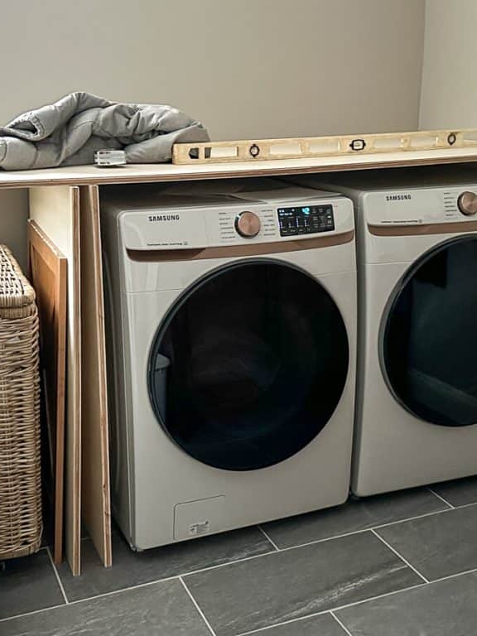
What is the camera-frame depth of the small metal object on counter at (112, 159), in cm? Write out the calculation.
Edge pixels: (94, 159), (127, 159)
True span parallel to the image plane ≈ 7.7 cm
Apparent span = 127 - 94 = 33 px
Focal length ≈ 880 px
Depth = focal length × true span / apparent span = 880 × 7.7 / 33 = 205.3 cm
